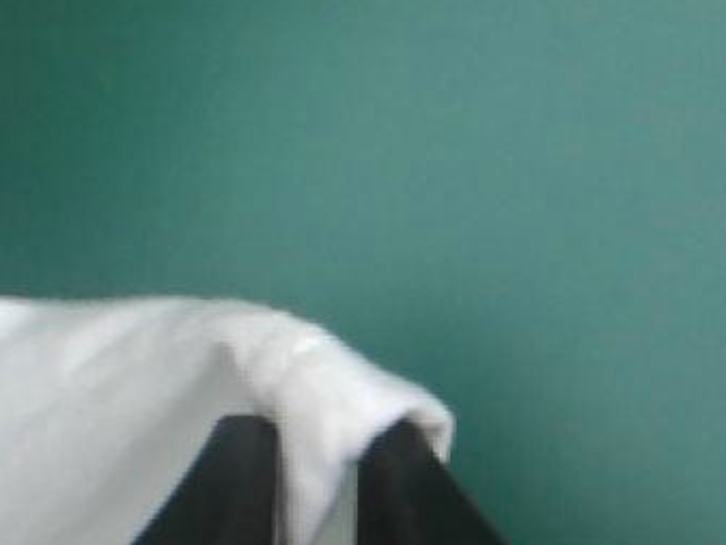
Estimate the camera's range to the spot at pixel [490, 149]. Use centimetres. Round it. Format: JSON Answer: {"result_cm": 19}
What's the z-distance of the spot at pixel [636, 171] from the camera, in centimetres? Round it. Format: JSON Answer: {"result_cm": 18}
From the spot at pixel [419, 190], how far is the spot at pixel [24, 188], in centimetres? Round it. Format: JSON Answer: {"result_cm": 7}
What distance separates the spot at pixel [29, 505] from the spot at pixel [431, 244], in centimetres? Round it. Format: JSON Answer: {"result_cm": 8}
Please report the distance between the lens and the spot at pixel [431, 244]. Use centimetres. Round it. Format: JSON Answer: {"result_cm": 19}
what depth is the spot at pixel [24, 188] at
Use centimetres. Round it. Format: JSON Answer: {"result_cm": 19}
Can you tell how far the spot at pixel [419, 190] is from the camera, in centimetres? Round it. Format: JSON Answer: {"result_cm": 19}
